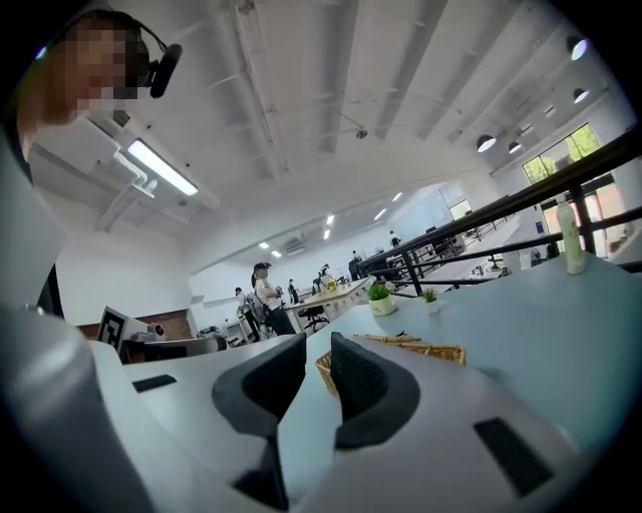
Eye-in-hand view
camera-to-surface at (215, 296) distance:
3.29 meters.
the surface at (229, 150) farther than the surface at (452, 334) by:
1.59 meters.
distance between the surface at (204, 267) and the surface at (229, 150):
2.23 meters.
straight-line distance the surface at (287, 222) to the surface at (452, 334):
2.84 meters.
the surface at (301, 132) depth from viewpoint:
2.25 meters.
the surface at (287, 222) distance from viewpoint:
2.80 meters.
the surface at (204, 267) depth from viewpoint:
2.64 meters.
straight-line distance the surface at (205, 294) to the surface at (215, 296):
0.34 meters.
